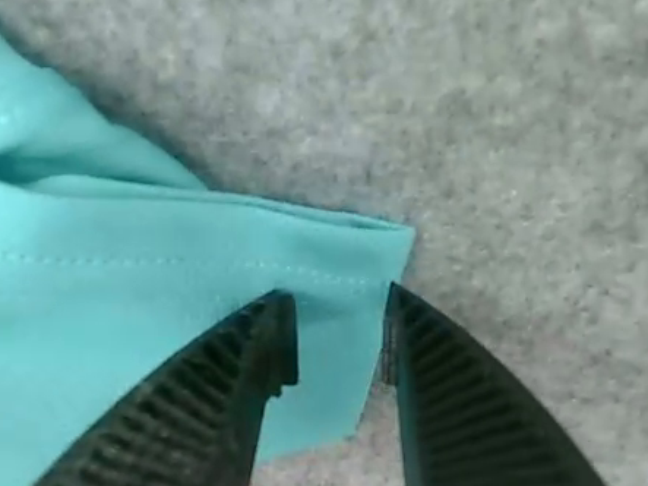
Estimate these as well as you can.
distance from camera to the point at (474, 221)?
approximately 12.0 cm
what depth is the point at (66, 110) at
approximately 10.4 cm
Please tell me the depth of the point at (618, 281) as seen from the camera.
approximately 12.4 cm
